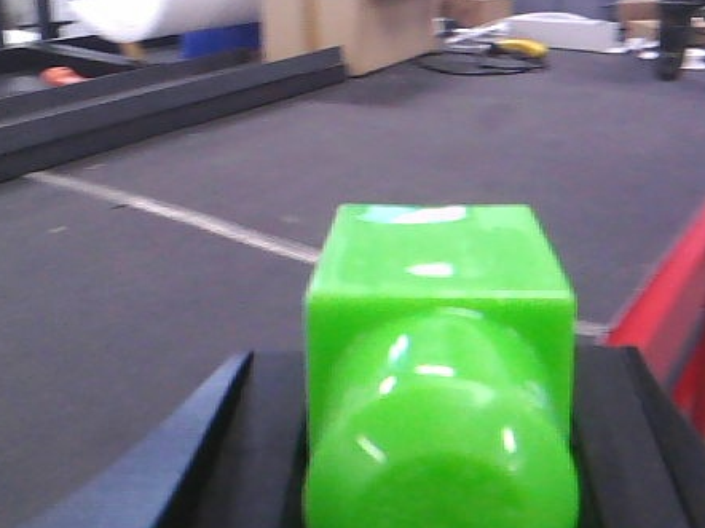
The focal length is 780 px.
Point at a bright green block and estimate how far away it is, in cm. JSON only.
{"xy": [442, 485], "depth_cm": 8.1}
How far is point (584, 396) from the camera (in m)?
0.10
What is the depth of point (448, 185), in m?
1.06
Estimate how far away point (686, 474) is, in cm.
9.0
